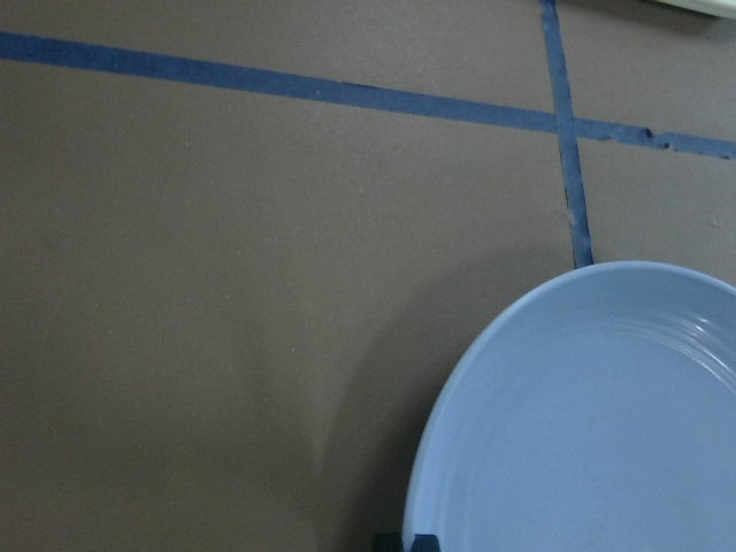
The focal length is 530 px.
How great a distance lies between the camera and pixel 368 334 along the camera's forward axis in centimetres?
19.0

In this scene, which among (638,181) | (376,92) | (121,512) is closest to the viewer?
(121,512)

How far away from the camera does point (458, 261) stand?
20.7 cm

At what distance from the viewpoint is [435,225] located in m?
0.208

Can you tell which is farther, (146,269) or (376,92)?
(376,92)

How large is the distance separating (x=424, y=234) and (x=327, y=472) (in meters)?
0.093

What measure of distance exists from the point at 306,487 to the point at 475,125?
0.155 metres

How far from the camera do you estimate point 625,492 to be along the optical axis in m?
0.205

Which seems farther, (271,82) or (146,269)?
(271,82)

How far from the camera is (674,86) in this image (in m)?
0.268

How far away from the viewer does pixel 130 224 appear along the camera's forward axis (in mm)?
172

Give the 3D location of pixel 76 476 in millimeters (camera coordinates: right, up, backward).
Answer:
(-84, -57, -153)

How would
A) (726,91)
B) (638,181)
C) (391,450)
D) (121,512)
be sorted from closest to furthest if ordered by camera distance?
(121,512)
(391,450)
(638,181)
(726,91)

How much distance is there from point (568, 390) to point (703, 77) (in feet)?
0.626

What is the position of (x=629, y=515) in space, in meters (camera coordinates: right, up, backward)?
(0.099, -0.090, -0.203)

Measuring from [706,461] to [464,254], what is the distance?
0.130 metres

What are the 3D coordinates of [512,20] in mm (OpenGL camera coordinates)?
(65, 118, -243)

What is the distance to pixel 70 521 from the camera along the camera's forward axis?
0.492ft

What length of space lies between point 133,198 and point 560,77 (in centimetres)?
19.1

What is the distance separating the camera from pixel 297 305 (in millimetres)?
184

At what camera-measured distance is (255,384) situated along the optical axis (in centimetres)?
17.4

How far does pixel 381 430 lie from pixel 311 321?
4.5cm

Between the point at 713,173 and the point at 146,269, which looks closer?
the point at 146,269
